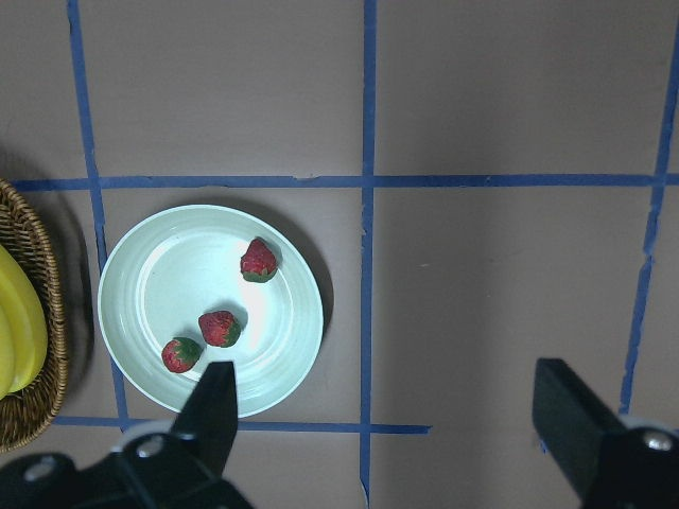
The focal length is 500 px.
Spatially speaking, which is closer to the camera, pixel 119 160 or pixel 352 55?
pixel 352 55

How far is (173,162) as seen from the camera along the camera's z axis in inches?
16.52

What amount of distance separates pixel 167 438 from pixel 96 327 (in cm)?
40.9

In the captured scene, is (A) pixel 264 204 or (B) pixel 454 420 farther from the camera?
(B) pixel 454 420

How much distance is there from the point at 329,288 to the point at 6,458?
384mm

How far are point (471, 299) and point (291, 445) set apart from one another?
0.738ft

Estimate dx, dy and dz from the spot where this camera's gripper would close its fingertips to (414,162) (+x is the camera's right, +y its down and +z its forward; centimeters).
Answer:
(4.3, -11.3, 24.9)

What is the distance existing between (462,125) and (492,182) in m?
0.05

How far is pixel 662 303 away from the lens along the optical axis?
1.402 ft

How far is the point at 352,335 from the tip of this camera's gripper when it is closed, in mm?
293

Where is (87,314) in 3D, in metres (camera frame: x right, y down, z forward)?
(-0.241, 0.057, 0.460)

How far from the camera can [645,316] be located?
431 millimetres

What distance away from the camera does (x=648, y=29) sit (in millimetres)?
375

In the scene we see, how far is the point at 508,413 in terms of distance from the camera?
461 millimetres

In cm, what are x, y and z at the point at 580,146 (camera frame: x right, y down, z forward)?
(18.7, -8.5, 39.8)

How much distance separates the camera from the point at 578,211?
411 millimetres

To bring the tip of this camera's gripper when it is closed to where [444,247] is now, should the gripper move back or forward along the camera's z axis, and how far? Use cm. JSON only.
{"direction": "forward", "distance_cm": 26.6}

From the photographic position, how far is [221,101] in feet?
1.33

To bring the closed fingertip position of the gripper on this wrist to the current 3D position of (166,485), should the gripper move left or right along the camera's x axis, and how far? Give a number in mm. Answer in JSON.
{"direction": "left", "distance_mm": 43}

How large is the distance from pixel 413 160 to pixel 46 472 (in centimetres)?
35.5

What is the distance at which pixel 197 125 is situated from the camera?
411 mm

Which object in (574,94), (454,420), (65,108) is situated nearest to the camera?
(574,94)

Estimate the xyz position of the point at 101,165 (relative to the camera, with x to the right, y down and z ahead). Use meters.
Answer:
(-0.211, -0.075, 0.424)

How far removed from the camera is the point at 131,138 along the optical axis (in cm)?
41.7

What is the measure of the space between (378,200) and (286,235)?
0.08 meters

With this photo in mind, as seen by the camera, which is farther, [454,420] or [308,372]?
[454,420]

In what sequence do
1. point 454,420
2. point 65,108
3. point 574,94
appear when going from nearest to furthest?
point 574,94, point 65,108, point 454,420
